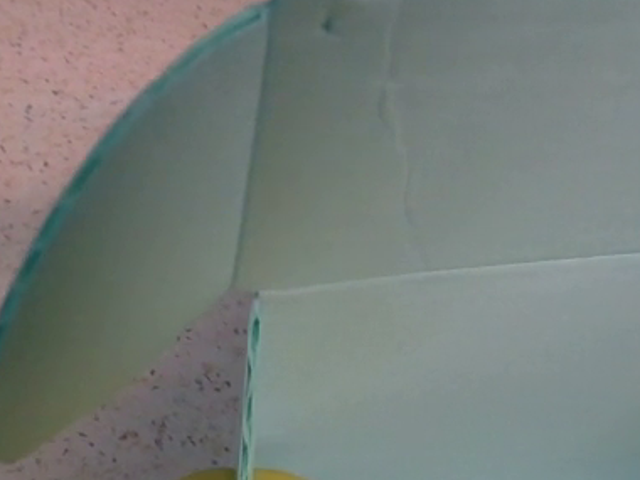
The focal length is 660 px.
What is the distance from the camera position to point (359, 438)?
0.120 metres

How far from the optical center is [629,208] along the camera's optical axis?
9.1 cm

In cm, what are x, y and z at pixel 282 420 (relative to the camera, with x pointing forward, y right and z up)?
(10.5, -0.6, -2.9)

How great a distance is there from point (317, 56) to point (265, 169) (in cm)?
1.3

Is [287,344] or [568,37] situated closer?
[568,37]

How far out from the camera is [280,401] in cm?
10.0

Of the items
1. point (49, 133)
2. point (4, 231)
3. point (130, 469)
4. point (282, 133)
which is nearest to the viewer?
point (282, 133)

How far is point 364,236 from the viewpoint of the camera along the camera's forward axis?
80 millimetres

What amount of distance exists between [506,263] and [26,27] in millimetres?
339

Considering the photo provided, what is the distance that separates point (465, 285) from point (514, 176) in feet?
0.066

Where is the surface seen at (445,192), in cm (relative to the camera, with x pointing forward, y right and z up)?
(7.8, 1.4, 0.5)

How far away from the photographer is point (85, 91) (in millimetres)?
324

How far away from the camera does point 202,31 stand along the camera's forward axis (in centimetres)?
38.1

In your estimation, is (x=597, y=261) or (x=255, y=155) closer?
(x=255, y=155)

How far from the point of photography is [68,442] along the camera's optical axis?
206 millimetres

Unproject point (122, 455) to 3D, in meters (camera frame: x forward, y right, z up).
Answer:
(0.207, -0.065, -0.071)

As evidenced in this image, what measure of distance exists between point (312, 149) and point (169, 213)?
1.6 centimetres

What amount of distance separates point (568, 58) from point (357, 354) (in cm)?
5.0

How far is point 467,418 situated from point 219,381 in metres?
0.126

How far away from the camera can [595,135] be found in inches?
3.06

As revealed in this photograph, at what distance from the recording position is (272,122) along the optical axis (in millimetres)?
62

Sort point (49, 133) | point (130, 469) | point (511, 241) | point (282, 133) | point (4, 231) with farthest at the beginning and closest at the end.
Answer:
point (49, 133) → point (4, 231) → point (130, 469) → point (511, 241) → point (282, 133)

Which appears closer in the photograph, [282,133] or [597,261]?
[282,133]
